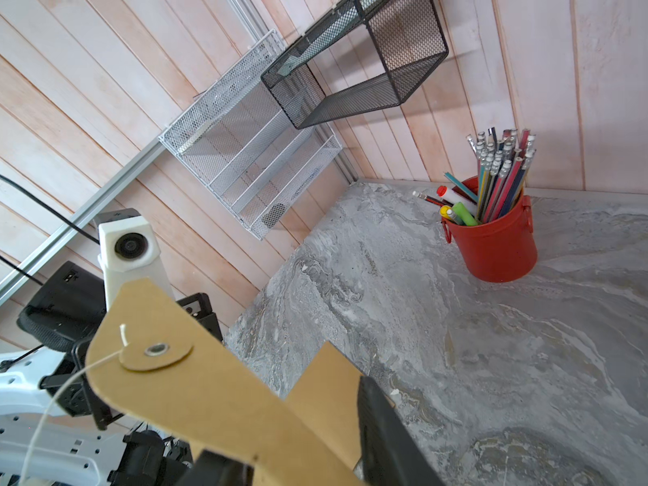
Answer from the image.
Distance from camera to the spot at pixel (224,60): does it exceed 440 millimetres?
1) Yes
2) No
1

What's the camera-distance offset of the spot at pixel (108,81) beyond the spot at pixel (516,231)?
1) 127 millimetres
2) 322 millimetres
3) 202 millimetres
3

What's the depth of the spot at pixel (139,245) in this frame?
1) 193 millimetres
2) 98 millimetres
1

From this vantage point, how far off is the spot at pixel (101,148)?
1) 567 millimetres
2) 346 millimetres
1

